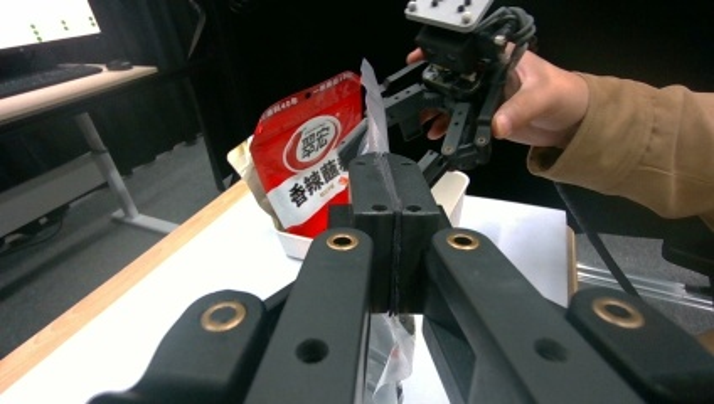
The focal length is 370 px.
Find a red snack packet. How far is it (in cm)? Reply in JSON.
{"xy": [309, 122], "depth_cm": 41.2}
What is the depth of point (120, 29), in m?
1.969
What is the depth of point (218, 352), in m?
0.051
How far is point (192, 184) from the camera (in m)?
2.125
